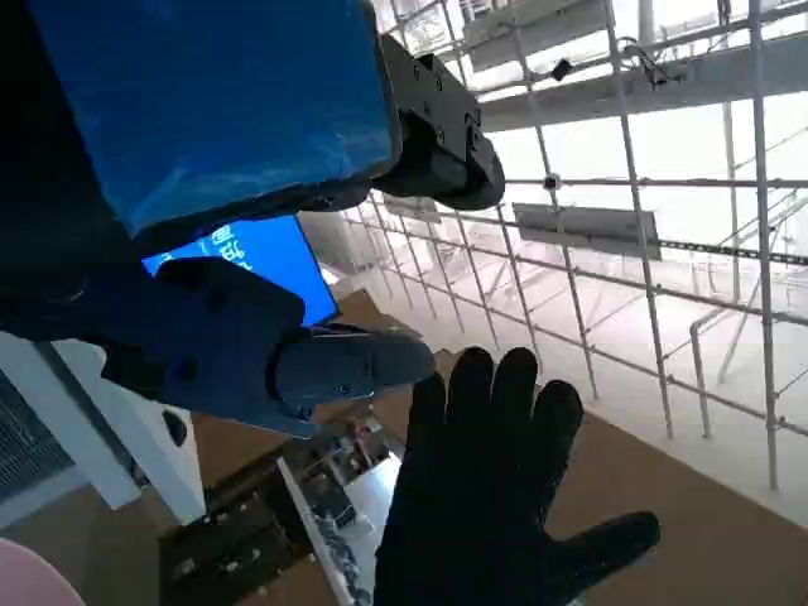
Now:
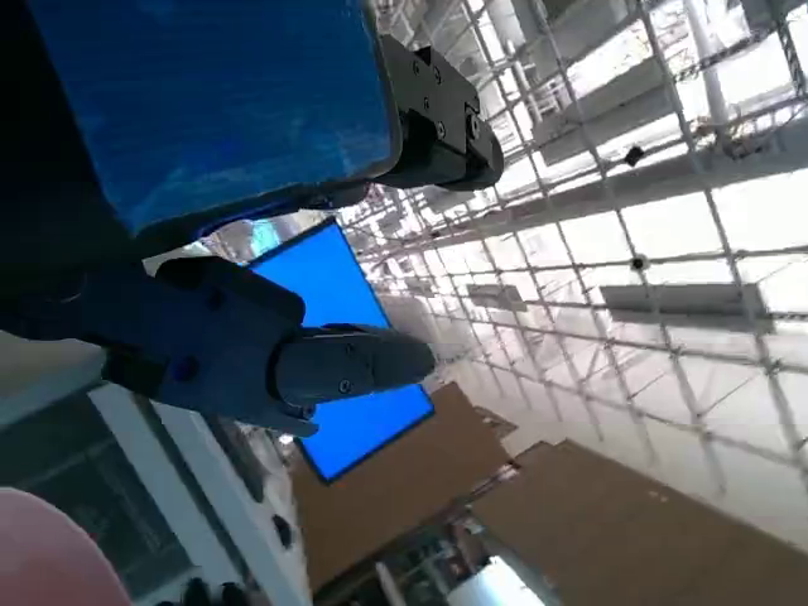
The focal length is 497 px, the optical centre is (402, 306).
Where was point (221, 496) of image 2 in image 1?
[102, 392]
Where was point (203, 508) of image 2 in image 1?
[82, 404]
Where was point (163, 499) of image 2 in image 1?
[31, 394]
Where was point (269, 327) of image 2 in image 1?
on the gripper
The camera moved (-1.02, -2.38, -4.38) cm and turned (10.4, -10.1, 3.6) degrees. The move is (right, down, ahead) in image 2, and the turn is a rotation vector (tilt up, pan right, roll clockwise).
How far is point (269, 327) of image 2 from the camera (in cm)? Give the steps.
Match in image 1: it moves with the camera, so can't triangulate
Depth ≈ 9.4 cm
